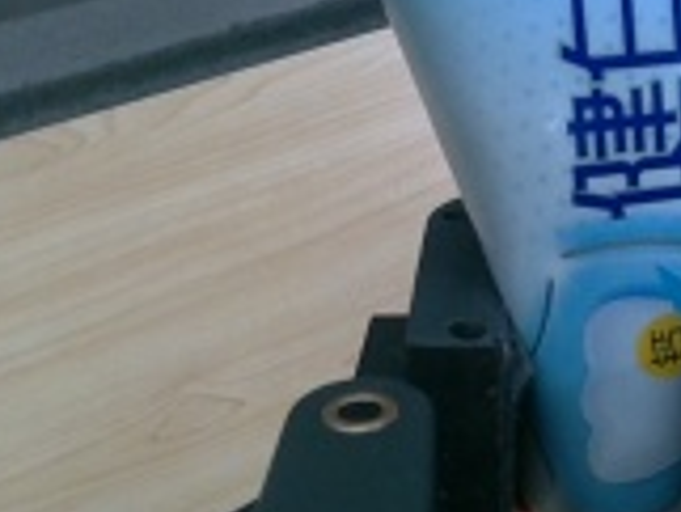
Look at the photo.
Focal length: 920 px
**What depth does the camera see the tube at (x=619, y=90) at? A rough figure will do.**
Maybe 0.08 metres.

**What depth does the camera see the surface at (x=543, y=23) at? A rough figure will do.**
Maybe 0.08 metres.

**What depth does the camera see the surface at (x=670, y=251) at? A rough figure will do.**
Maybe 0.08 metres.

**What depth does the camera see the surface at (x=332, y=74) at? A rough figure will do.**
Maybe 0.46 metres.

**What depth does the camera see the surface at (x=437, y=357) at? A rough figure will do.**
Maybe 0.08 metres.

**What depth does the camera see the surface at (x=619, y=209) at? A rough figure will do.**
Maybe 0.08 metres.

